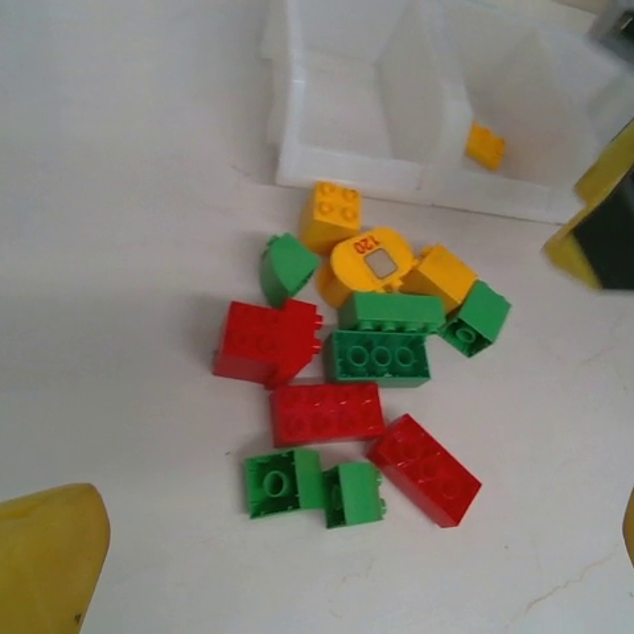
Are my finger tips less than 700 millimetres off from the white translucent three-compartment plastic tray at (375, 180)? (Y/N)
Y

